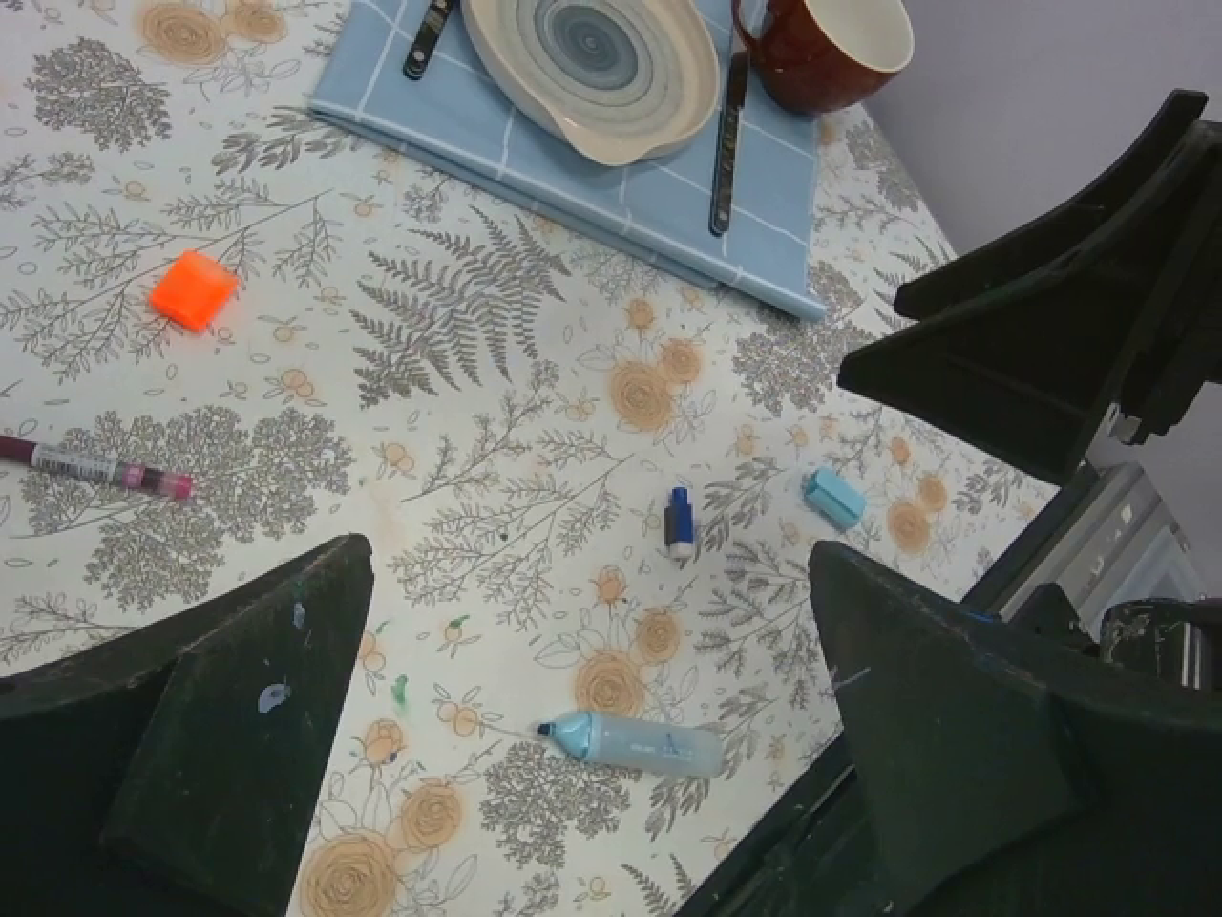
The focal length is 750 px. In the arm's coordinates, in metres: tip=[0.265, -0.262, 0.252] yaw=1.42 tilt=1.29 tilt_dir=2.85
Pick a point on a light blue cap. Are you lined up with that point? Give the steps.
Light blue cap: at (833, 499)
Spot straight below the gripper: (363, 671)
Offset right in the image: about 0.273 m
Offset up in the image: about 0.119 m
Image right, in the arm's axes = (cos(yaw), sin(yaw)) = (cos(1.42), sin(1.42)) = (0.150, 0.989)
Image up, in the arm's axes = (-sin(yaw), cos(yaw)) = (-0.989, 0.150)
Move = offset right * image right + offset up * image up = 0.273 * (0.150, 0.989) + 0.119 * (-0.989, 0.150) = (-0.077, 0.288) m
New position = tip + move = (0.265, -0.262) + (-0.077, 0.288) = (0.188, 0.026) m
Distance to move = sqrt((-0.077)^2 + 0.288^2) = 0.298 m
Lined up (within 0.02 m)? 0.298 >= 0.02, so no
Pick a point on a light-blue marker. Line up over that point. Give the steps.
Light-blue marker: at (634, 744)
Spot straight below the gripper: (363, 671)
Offset right in the image: about 0.134 m
Offset up in the image: about -0.029 m
Image right, in the arm's axes = (cos(yaw), sin(yaw)) = (cos(1.42), sin(1.42)) = (0.150, 0.989)
Image up, in the arm's axes = (-sin(yaw), cos(yaw)) = (-0.989, 0.150)
Move = offset right * image right + offset up * image up = 0.134 * (0.150, 0.989) + (-0.029) * (-0.989, 0.150) = (0.049, 0.128) m
New position = tip + move = (0.265, -0.262) + (0.049, 0.128) = (0.314, -0.134) m
Distance to move = sqrt(0.049^2 + 0.128^2) = 0.137 m
Lined up to begin with (within 0.02 m)? 0.137 >= 0.02, so no
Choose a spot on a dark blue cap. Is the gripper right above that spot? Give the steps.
Dark blue cap: at (680, 522)
Spot straight below the gripper: (363, 671)
Offset right in the image: about 0.160 m
Offset up in the image: about 0.089 m
Image right, in the arm's axes = (cos(yaw), sin(yaw)) = (cos(1.42), sin(1.42)) = (0.150, 0.989)
Image up, in the arm's axes = (-sin(yaw), cos(yaw)) = (-0.989, 0.150)
Move = offset right * image right + offset up * image up = 0.160 * (0.150, 0.989) + 0.089 * (-0.989, 0.150) = (-0.064, 0.172) m
New position = tip + move = (0.265, -0.262) + (-0.064, 0.172) = (0.201, -0.090) m
Distance to move = sqrt((-0.064)^2 + 0.172^2) = 0.184 m
Lined up (within 0.02 m)? 0.184 >= 0.02, so no
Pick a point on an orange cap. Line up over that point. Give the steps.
Orange cap: at (193, 289)
Spot straight below the gripper: (363, 671)
Offset right in the image: about -0.101 m
Offset up in the image: about 0.162 m
Image right, in the arm's axes = (cos(yaw), sin(yaw)) = (cos(1.42), sin(1.42)) = (0.150, 0.989)
Image up, in the arm's axes = (-sin(yaw), cos(yaw)) = (-0.989, 0.150)
Move = offset right * image right + offset up * image up = -0.101 * (0.150, 0.989) + 0.162 * (-0.989, 0.150) = (-0.175, -0.076) m
New position = tip + move = (0.265, -0.262) + (-0.175, -0.076) = (0.090, -0.338) m
Distance to move = sqrt((-0.175)^2 + (-0.076)^2) = 0.191 m
Lined up to begin with (within 0.02 m)? 0.191 >= 0.02, so no
